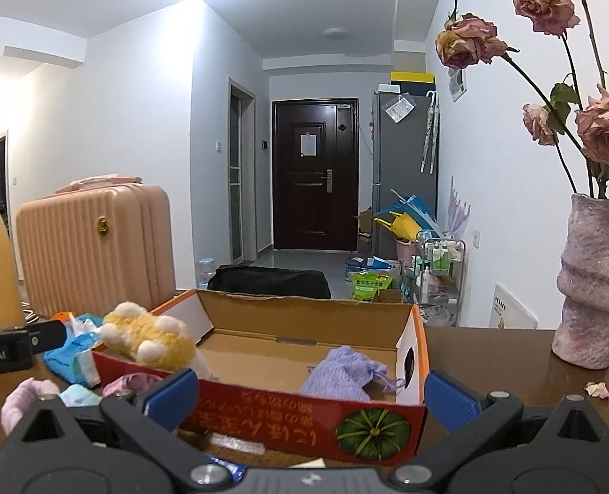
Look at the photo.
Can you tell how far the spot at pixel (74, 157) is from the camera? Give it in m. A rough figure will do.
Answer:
2.9 metres
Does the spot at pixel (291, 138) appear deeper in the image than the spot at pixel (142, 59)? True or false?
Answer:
true
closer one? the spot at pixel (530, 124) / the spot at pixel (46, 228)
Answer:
the spot at pixel (530, 124)
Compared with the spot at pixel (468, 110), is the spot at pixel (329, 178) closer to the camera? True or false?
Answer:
false
